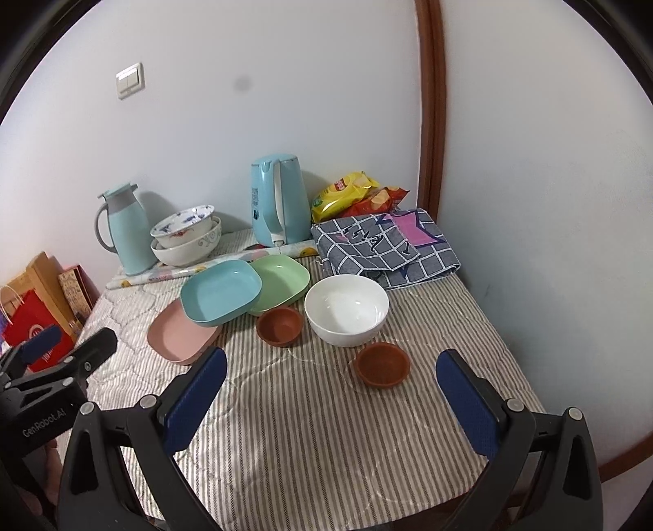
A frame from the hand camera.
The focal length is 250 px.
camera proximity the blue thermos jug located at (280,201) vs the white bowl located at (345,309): the white bowl
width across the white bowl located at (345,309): 12.0cm
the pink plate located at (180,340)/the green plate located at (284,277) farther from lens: the green plate
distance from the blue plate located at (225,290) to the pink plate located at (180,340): 12.6cm
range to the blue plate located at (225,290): 42.8cm
